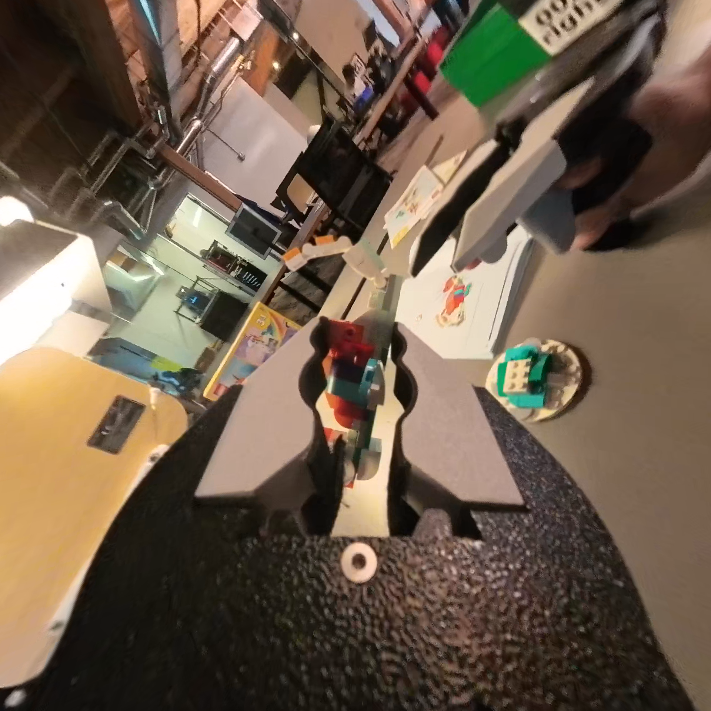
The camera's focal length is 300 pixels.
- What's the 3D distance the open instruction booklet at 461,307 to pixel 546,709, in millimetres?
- 293 mm
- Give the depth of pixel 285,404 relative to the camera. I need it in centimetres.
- 8.7 cm
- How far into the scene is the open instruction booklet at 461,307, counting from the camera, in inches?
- 11.9 in
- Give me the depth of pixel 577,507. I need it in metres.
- 0.062 m
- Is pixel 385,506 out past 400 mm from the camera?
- No
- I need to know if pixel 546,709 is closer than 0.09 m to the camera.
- Yes
